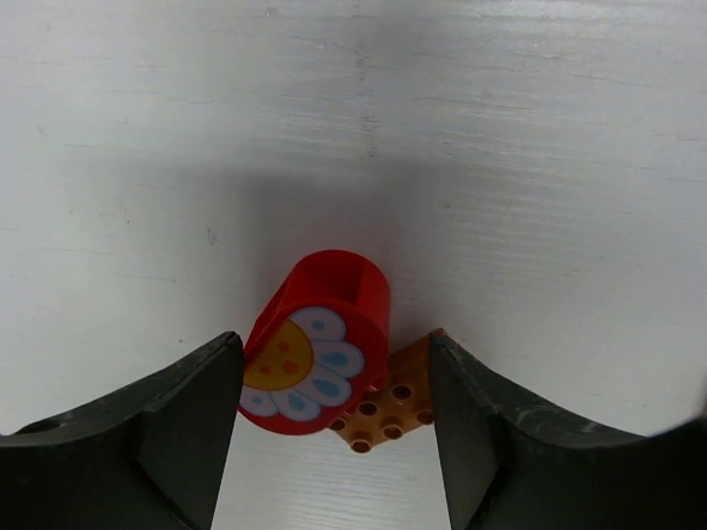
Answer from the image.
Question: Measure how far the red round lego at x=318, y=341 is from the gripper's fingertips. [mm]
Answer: 9 mm.

